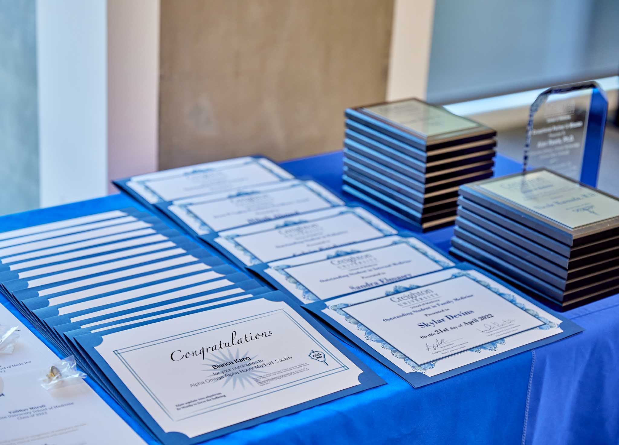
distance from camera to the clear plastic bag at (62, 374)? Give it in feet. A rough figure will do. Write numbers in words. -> Five feet.
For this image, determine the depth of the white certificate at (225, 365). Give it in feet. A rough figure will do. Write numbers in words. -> Five feet.
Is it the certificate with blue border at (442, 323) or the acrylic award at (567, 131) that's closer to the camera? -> The certificate with blue border.
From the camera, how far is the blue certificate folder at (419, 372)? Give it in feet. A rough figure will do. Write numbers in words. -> Five feet.
